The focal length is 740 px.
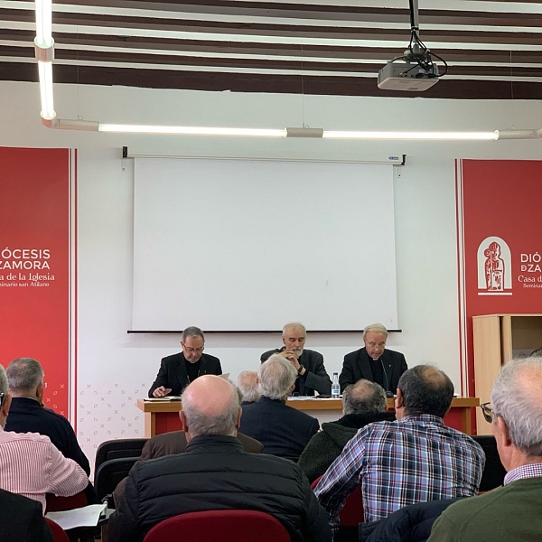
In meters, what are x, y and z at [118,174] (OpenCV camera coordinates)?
(-1.55, -0.98, 7.56)

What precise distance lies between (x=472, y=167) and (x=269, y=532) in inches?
266

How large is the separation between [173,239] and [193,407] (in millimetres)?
5164

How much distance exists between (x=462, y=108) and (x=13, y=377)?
618 cm

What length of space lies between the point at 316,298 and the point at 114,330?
6.79ft

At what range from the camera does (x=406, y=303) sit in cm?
788

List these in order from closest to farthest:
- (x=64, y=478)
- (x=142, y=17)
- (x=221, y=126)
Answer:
(x=64, y=478) → (x=142, y=17) → (x=221, y=126)

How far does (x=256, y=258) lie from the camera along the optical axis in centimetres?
764

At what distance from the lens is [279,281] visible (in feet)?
25.0

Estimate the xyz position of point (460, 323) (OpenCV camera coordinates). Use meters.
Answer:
(2.02, 0.56, 7.94)

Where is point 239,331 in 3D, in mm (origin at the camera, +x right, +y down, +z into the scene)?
(-314, 615, 7500)

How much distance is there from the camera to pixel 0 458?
2.57 metres

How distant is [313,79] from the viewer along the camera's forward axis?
7988 mm

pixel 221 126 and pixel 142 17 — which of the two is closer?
pixel 142 17

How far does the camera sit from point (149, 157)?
7.54 meters

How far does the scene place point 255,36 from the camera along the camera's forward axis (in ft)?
22.6

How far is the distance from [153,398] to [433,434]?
3.54 metres

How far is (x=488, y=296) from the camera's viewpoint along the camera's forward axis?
798 cm

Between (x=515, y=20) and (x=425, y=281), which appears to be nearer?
(x=515, y=20)

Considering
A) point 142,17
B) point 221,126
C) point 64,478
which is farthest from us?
point 221,126

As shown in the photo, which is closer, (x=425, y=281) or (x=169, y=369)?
(x=169, y=369)

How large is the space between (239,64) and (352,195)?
1.78 meters

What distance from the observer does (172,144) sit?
769 cm
